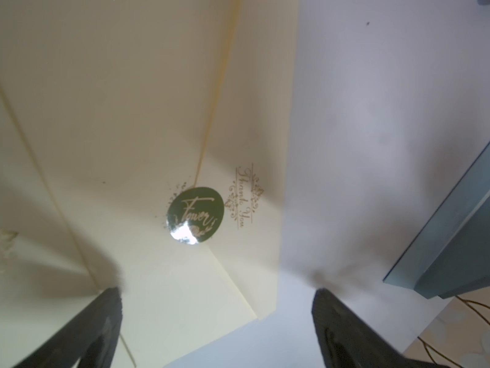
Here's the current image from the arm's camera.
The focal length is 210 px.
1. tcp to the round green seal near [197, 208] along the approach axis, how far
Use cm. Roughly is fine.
Looks like 3 cm.
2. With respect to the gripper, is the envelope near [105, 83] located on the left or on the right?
Going by the photo, left.
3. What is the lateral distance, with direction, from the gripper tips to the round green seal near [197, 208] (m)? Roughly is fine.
Close to 0.01 m to the left.
